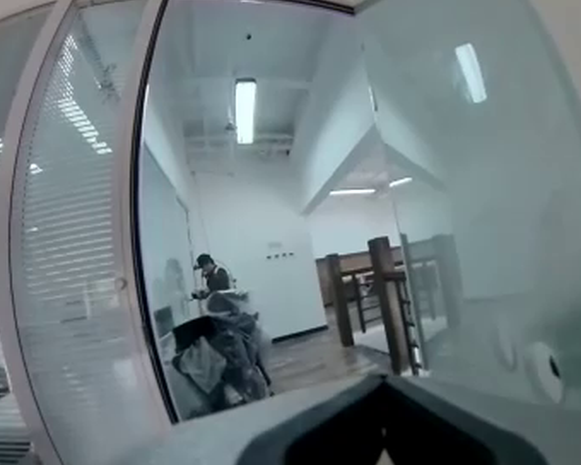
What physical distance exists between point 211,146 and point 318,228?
7.352 ft

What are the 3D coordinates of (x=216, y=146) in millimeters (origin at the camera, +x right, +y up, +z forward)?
(-1246, 1398, 4254)

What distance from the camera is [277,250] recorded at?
4437 millimetres

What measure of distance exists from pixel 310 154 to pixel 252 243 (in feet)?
5.859

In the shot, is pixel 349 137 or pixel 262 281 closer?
pixel 349 137

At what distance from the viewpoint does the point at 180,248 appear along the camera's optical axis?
3149 mm

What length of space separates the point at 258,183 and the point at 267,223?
0.710 metres

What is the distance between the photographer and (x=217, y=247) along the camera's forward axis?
4.332m

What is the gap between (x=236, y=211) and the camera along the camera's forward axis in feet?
14.634

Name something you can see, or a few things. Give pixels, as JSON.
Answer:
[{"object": "door", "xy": [496, 192]}]

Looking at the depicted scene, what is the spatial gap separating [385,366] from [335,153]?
2.230m

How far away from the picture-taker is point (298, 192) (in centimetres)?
457.4

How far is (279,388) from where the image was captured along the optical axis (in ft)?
7.522

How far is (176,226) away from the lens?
10.199ft

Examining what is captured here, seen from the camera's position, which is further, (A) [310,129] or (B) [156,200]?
(A) [310,129]

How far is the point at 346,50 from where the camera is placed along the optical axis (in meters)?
2.070

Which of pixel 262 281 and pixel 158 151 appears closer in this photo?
pixel 158 151

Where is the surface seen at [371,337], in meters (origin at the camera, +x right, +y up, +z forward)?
(0.992, -1.362, 3.010)
